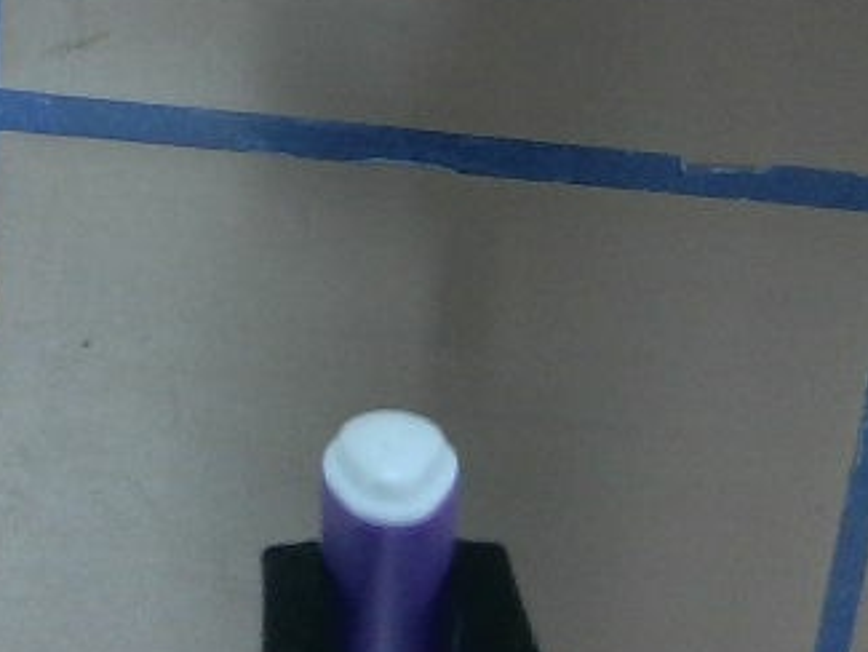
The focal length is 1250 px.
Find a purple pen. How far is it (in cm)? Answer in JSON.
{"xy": [391, 466], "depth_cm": 14.3}
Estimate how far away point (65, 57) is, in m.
0.299
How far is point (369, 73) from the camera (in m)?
0.303
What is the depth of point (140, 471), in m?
0.326
